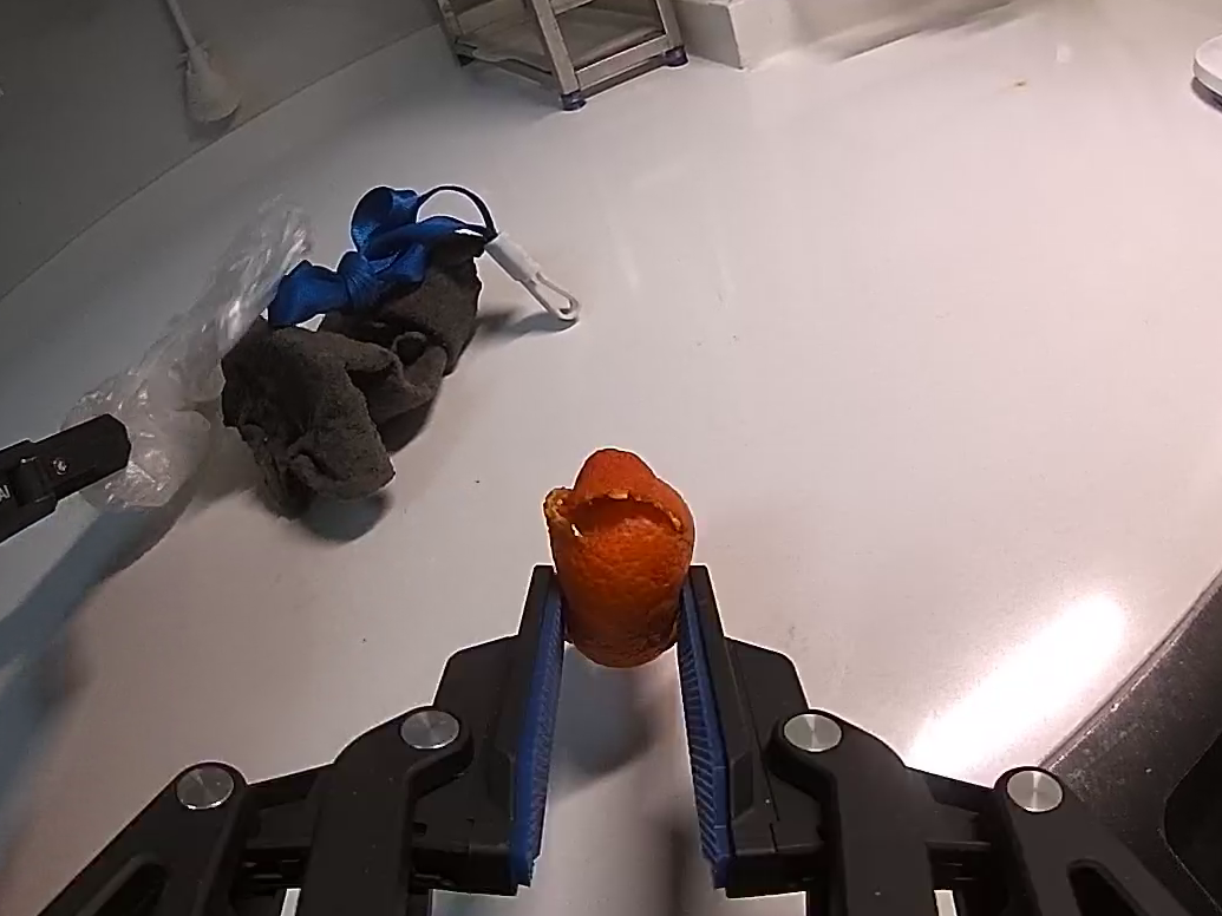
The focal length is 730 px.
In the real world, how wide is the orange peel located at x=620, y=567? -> 0.8 in.
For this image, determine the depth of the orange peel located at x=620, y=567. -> 4.1 in.
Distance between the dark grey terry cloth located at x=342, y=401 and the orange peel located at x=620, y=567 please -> 4.3 in.
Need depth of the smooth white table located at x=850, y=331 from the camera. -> 7.9 in.
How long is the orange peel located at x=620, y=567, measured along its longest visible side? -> 1.4 in.
